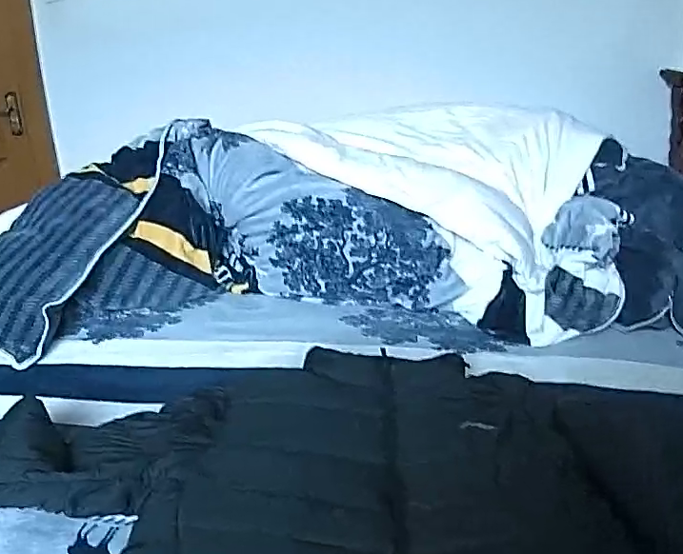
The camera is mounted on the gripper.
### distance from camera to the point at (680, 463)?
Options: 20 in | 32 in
20 in

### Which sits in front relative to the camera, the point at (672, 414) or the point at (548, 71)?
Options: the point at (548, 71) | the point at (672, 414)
the point at (672, 414)

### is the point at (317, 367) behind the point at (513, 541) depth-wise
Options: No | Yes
Yes

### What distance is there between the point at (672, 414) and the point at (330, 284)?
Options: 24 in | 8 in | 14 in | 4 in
24 in

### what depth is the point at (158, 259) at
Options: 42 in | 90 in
42 in

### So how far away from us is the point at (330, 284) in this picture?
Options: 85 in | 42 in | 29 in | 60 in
42 in

